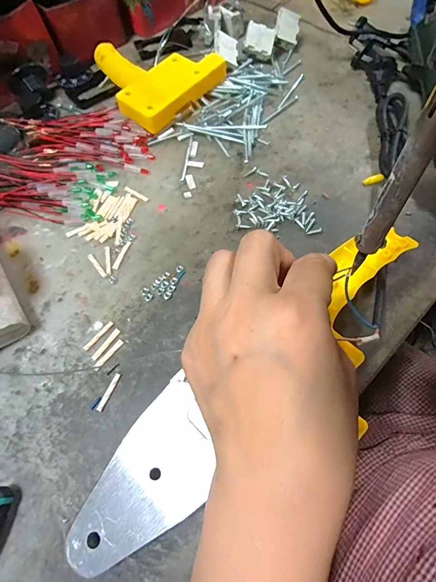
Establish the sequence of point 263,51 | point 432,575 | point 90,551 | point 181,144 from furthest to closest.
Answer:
point 263,51 → point 181,144 → point 432,575 → point 90,551

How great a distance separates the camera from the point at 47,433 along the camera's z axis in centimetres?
24.6

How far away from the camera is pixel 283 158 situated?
0.364 m

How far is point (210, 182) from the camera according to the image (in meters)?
0.353

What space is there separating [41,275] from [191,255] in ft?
0.459

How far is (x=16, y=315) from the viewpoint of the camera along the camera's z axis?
0.267m

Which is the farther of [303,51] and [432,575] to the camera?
[303,51]

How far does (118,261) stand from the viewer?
312mm

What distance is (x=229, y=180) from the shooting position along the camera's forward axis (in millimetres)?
353

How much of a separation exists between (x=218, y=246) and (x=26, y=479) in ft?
0.766

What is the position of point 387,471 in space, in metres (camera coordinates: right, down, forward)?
(0.177, 0.189, 0.349)

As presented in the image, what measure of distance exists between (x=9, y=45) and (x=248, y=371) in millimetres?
472

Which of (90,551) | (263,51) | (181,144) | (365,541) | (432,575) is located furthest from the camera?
(263,51)

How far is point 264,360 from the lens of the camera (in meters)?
0.125

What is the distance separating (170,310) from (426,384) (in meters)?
0.350

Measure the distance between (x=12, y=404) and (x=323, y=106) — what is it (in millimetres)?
445

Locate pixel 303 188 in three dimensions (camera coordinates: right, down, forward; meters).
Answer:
(0.088, -0.105, 0.343)

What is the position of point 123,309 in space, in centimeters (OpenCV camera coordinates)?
(-8.2, 1.6, 29.0)

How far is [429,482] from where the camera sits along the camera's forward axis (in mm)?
302

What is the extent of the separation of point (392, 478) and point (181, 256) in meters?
0.304

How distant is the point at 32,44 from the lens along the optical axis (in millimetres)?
402

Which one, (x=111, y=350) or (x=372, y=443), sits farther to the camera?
(x=372, y=443)

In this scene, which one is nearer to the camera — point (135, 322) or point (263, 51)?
point (135, 322)
